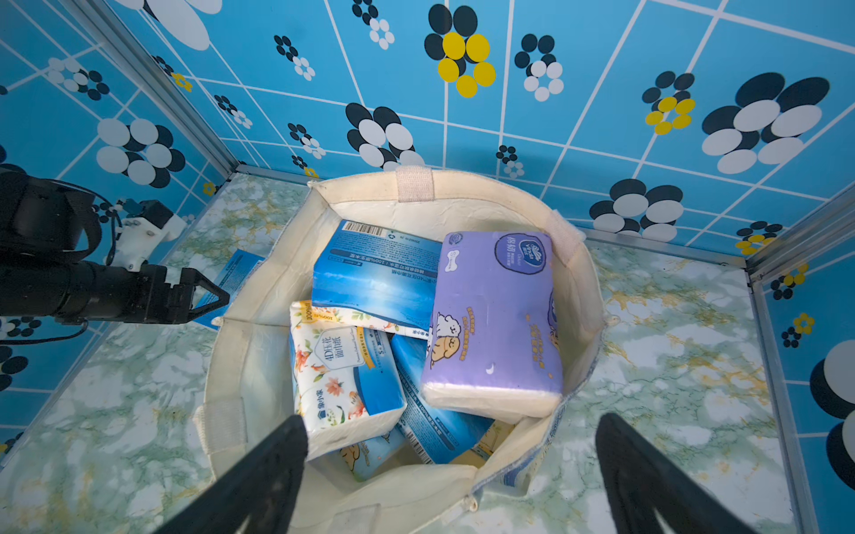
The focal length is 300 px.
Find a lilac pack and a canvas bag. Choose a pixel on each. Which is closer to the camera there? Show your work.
Lilac pack: pixel (491, 373), depth ≈ 20.4 cm
Canvas bag: pixel (425, 203), depth ≈ 31.6 cm
Comparison: 20.4 < 31.6
Closer: lilac pack
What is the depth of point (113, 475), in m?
0.434
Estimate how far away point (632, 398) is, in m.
0.449
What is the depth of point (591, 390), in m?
0.458
